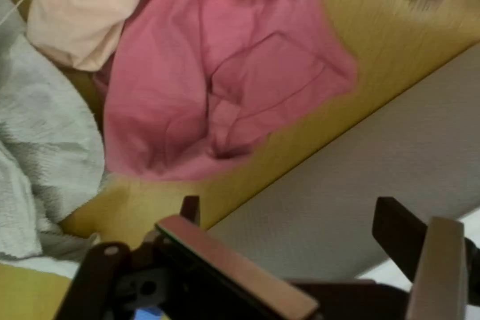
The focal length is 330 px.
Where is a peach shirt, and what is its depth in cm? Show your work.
Position in the image: (79, 31)
Opposite edges: (26, 36), (119, 36)
Size in the image = 119 - 26 = 93 px
Physical size ≈ 6.9 cm
Depth = focal length × physical size / size in the image = 330 × 6.9 / 93 = 24.5 cm
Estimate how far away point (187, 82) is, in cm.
27.4
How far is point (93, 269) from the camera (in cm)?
9.3
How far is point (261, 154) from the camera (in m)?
0.33
